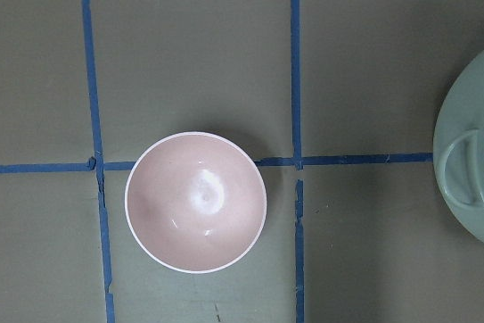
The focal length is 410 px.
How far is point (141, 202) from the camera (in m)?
0.45
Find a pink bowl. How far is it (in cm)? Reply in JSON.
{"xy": [195, 191], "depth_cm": 48.7}
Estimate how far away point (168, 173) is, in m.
0.47
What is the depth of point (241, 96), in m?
0.48
